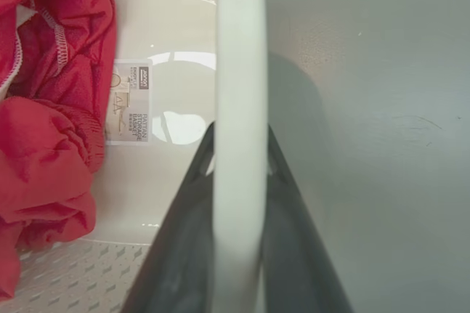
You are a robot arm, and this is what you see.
Planning a pinch grasp: is the label at (129, 101) narrower than the 50 mm finger gap? Yes or no?

Yes

how long the label at (129, 101) is (millimeters)?

55 mm

